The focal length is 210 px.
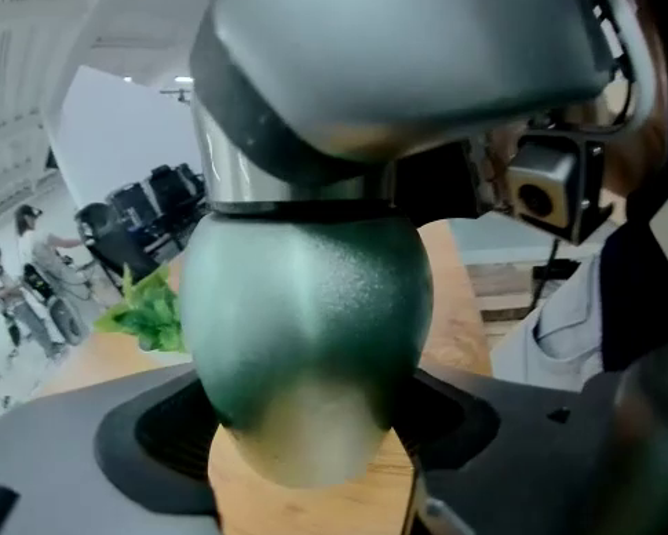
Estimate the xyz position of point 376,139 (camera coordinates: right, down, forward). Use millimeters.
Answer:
(9, -24, 36)

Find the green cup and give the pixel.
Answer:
[307,312]

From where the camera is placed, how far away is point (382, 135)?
0.035 m

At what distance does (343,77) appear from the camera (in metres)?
0.027

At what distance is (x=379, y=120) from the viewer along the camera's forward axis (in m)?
0.032

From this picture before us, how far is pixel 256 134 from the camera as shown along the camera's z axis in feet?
0.118

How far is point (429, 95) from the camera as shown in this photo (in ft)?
0.092

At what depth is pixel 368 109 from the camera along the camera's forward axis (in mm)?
30

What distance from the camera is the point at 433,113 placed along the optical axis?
3.0 centimetres

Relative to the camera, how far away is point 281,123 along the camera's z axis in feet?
0.112

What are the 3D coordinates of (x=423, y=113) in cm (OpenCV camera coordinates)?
(1.6, -2.6, 3.0)
